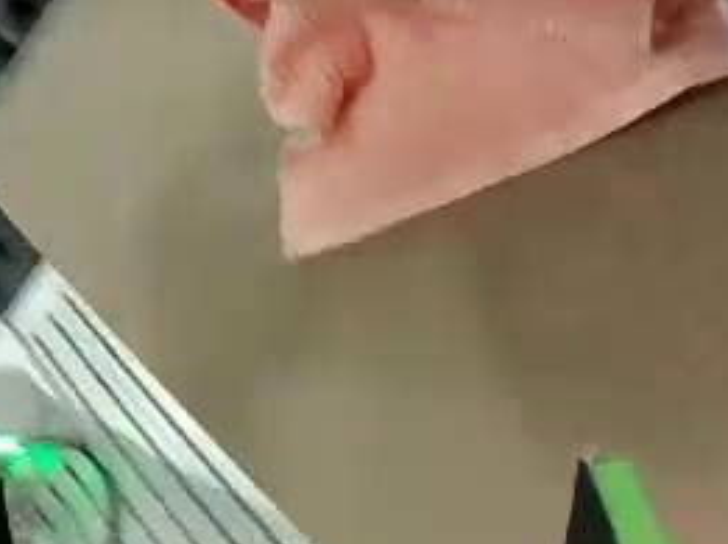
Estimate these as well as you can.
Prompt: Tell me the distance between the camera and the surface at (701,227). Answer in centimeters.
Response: 55.7 cm

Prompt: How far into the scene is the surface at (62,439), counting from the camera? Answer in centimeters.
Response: 100.7 cm

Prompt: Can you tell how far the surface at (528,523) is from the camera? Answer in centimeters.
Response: 55.6 cm

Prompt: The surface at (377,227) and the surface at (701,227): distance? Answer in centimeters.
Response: 22.9 cm

